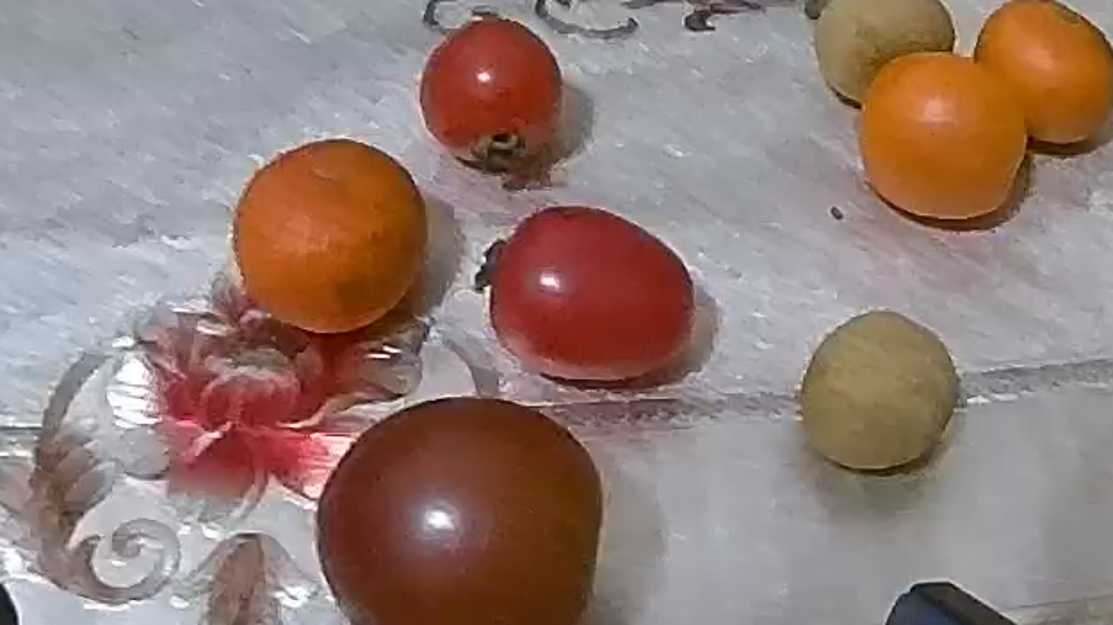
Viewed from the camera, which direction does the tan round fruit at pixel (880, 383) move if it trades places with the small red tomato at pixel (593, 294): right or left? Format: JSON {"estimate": "left"}
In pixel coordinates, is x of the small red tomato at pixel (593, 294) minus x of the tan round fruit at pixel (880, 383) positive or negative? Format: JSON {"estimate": "negative"}
